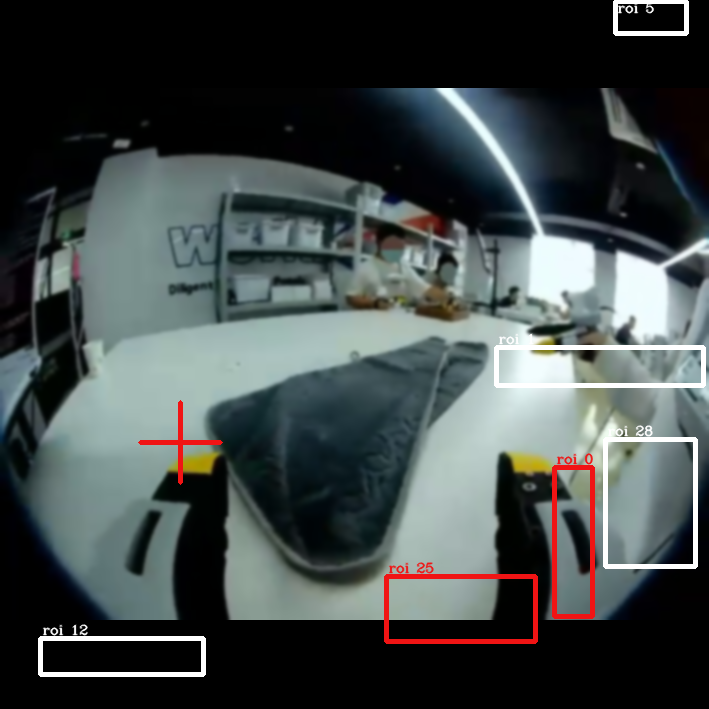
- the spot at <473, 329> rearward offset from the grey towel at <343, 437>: 809 mm
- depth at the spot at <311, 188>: 2566 mm
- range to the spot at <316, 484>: 190 mm
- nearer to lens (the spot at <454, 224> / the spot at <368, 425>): The spot at <368, 425>
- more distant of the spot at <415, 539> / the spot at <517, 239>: The spot at <517, 239>
